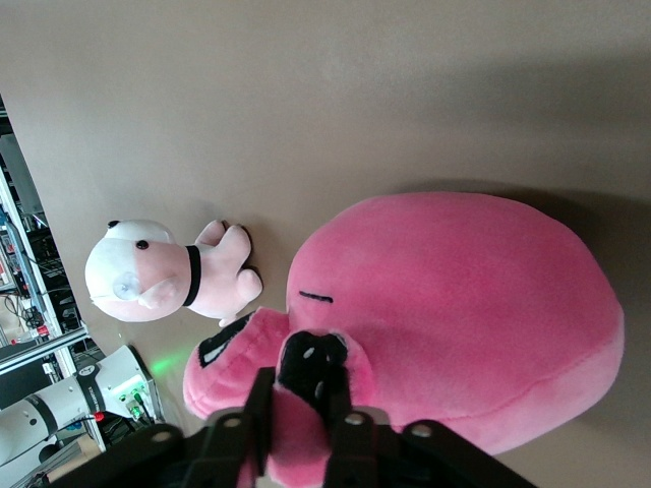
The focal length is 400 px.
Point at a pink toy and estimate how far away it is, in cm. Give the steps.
Position in the image: (469, 315)
Edge pixels: (186, 370), (614, 294)
Apparent size = sqrt((614 - 186)**2 + (370 - 294)**2) = 435 px
Actual size ~ 20.3 cm
Depth = focal length * actual size / apparent size = 400 * 20.3 / 435 = 18.7 cm
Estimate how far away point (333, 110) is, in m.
0.327
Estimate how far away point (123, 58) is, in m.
0.573
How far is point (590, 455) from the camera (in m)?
0.267
